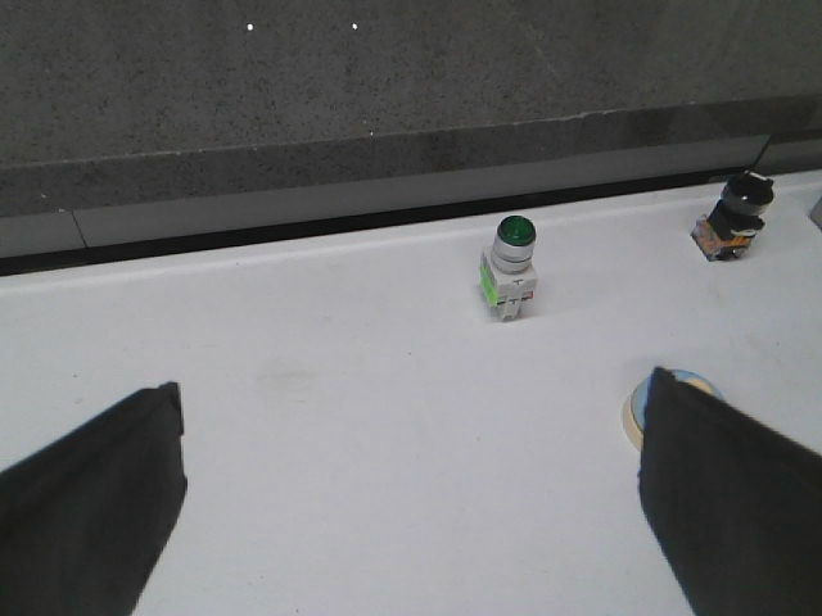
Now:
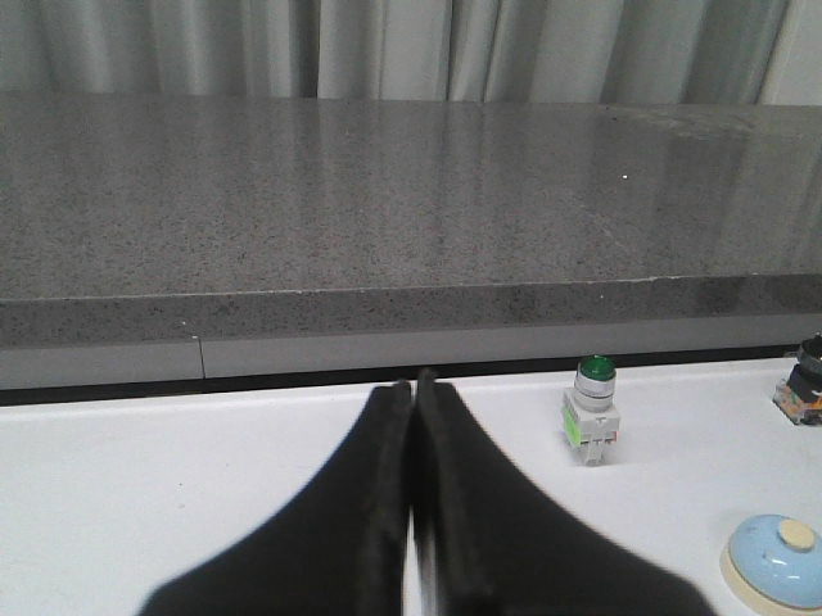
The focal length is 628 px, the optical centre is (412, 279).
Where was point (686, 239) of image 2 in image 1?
[624, 57]
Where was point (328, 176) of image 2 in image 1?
out of view
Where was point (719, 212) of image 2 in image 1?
[664, 17]
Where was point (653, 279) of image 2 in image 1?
[584, 115]
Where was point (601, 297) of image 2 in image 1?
[527, 138]
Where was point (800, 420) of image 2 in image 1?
[715, 256]
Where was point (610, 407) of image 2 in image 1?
[528, 268]
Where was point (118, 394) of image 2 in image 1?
out of view
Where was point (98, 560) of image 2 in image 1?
out of view
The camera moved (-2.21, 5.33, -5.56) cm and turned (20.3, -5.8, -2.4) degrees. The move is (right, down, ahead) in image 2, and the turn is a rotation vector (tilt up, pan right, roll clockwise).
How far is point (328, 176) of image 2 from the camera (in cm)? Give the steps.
Same point in image 1: out of view, so can't triangulate
Depth ~ 71.2 cm
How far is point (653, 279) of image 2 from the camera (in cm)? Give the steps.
Same point in image 1: (584, 115)
Lens distortion: small
Without the rotation = (584, 115) rotated by (-20.3, 5.8, 2.4) degrees = (652, 349)
Shift in y = 349 - 279 = 70 px
Pixels from centre = 349 - 279 = 70 px
Depth = (focal length * move down - pixels from centre * move ahead) / shift = (628 * 5.33 - 70 * (-5.56)) / 70 = (3347.24 - (-389.2)) / 70 = 3736.44 / 70 = 53.4 cm
